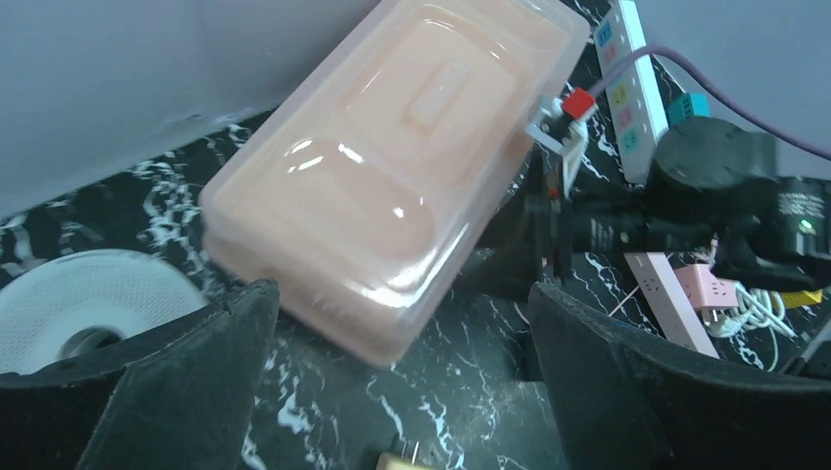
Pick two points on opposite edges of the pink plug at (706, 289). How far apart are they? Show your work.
Real size ~ 6.2 cm
Opposite edges: (701, 263), (711, 308)
Apparent size = sqrt((711 - 701)**2 + (308 - 263)**2) = 46 px
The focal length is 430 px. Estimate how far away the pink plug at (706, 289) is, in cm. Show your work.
Distance = focal length * real size / apparent size = 430 * 6.2 / 46 = 58.0 cm
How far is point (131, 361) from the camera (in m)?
0.077
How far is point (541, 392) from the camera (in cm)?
53.1
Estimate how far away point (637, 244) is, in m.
0.347
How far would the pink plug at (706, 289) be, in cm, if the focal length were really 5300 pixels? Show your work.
Distance = focal length * real size / apparent size = 5300 * 6.2 / 46 = 714.3 cm
